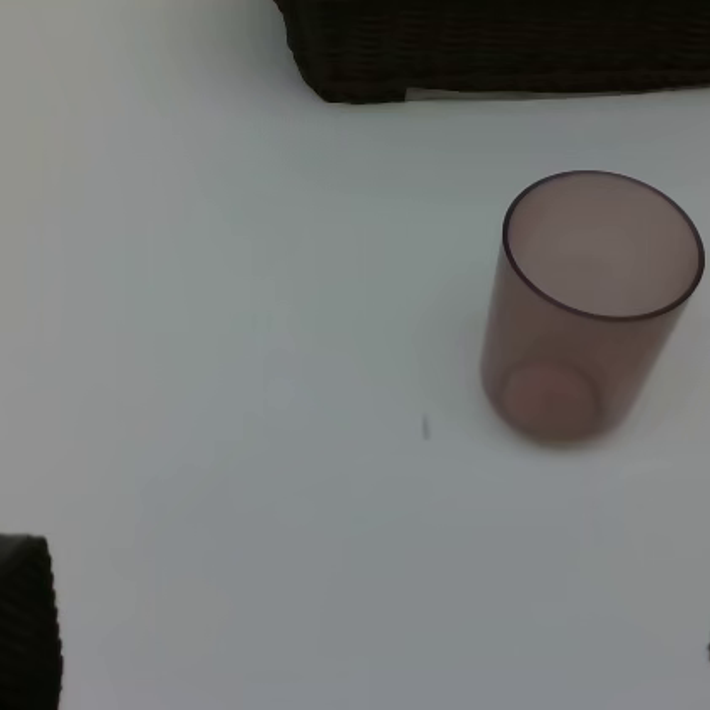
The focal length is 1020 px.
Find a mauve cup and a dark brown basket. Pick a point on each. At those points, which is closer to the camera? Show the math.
Mauve cup: pixel (599, 270), depth ≈ 39.5 cm
Dark brown basket: pixel (645, 10), depth ≈ 49.0 cm
Depths: 39.5 < 49.0
Answer: mauve cup
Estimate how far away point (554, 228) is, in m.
0.382
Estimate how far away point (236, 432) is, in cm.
40.9
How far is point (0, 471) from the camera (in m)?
0.394
